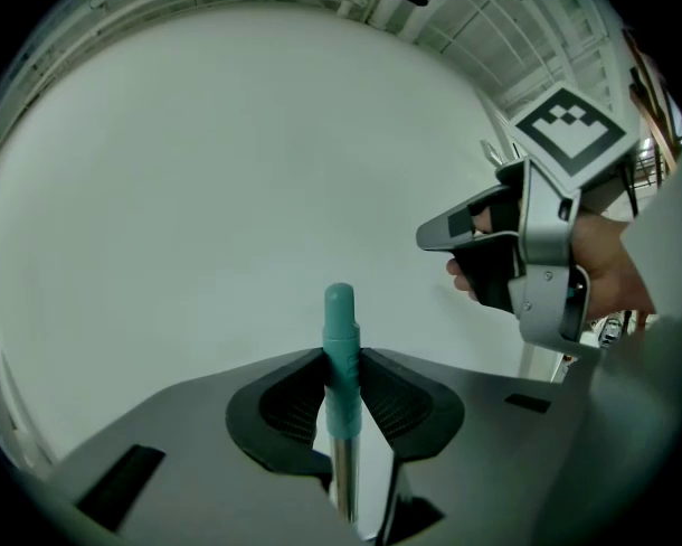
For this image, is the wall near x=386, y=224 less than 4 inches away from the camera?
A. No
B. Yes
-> A
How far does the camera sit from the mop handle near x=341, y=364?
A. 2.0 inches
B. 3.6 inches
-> B
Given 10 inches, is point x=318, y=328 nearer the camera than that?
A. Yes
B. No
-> A
